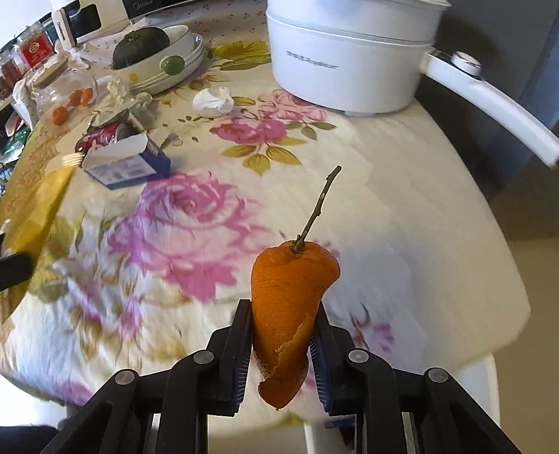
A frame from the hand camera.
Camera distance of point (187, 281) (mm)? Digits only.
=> 215
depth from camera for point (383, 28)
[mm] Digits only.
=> 191
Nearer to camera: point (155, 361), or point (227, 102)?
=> point (155, 361)
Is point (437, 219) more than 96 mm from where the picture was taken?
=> Yes
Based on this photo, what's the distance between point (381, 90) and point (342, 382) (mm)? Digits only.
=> 306
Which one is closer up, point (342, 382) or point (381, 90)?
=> point (342, 382)
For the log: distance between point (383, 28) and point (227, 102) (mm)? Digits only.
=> 195
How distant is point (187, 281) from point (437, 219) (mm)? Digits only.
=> 245
